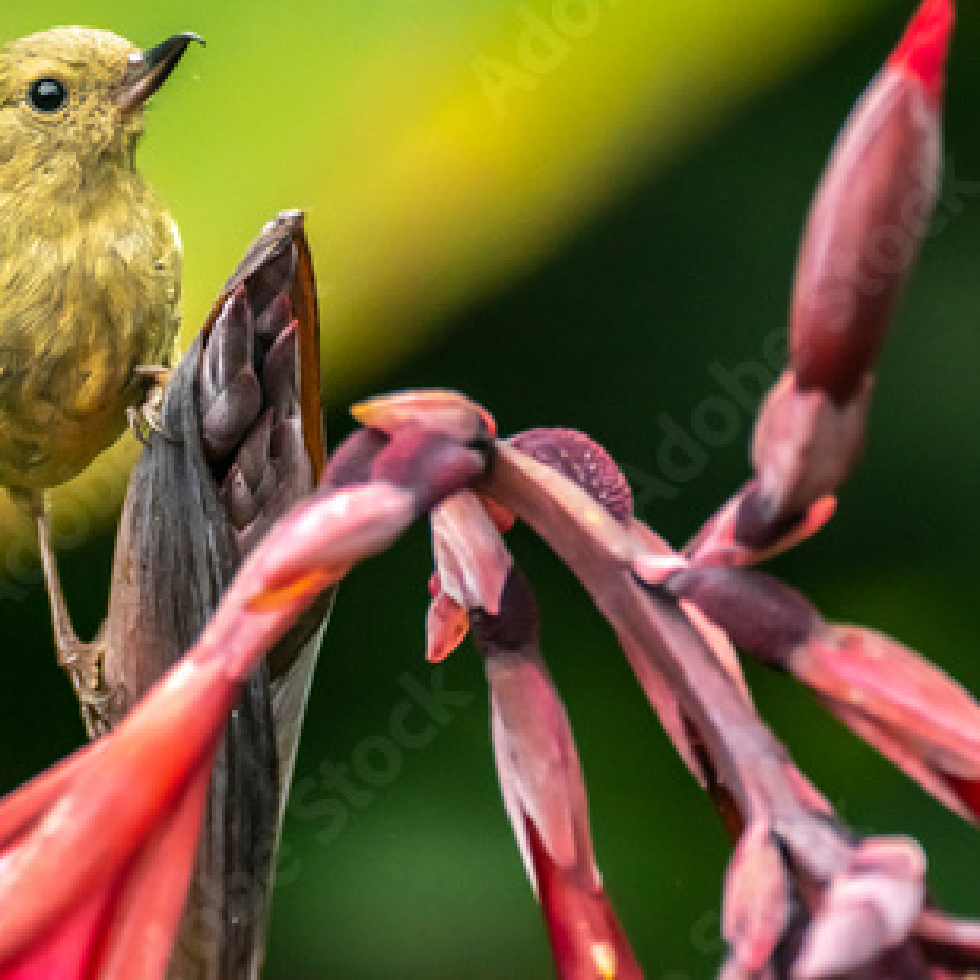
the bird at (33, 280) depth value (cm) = 39.0
